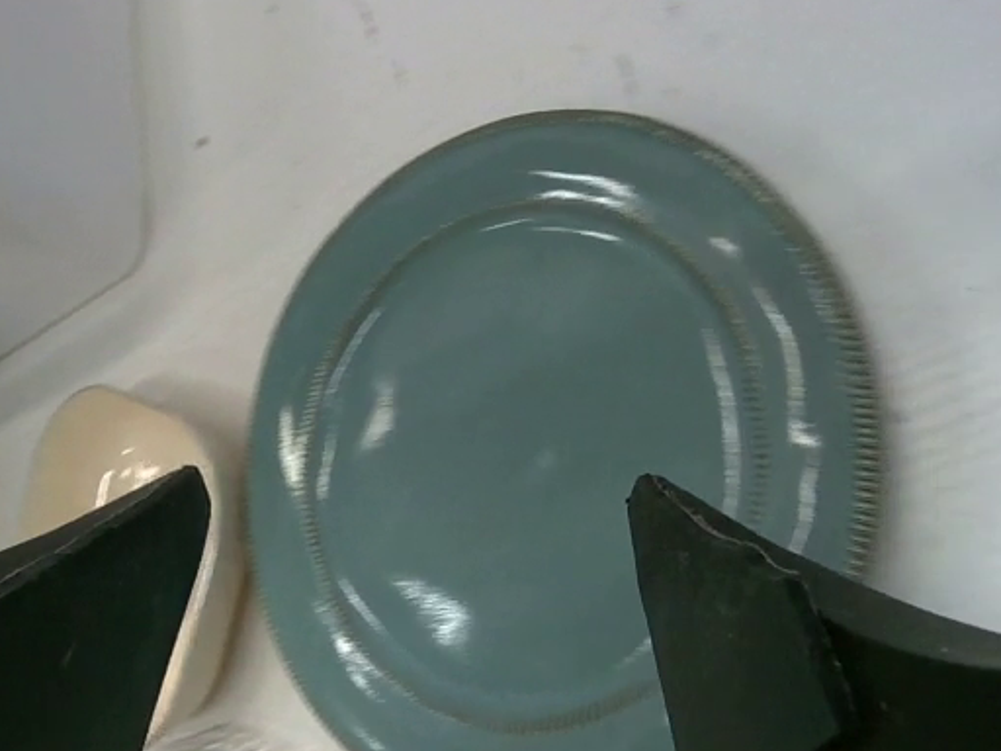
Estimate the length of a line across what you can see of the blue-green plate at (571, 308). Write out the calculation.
True span ≈ 21.8 cm
Opposite edges: (334, 732), (767, 185)
Span in pixels = √((767 − 334)² + (732 − 185)²) = 698 px
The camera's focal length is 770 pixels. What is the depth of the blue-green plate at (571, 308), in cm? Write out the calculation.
Depth = focal length × true span ÷ span in pixels = 770 × 21.8 ÷ 698 = 24.0 cm
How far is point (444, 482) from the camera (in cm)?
26.8
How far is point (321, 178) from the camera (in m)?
0.330
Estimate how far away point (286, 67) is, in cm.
35.6
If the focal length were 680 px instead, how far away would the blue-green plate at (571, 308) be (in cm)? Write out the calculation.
Depth = focal length × true span ÷ span in pixels = 680 × 21.8 ÷ 698 = 21.2 cm
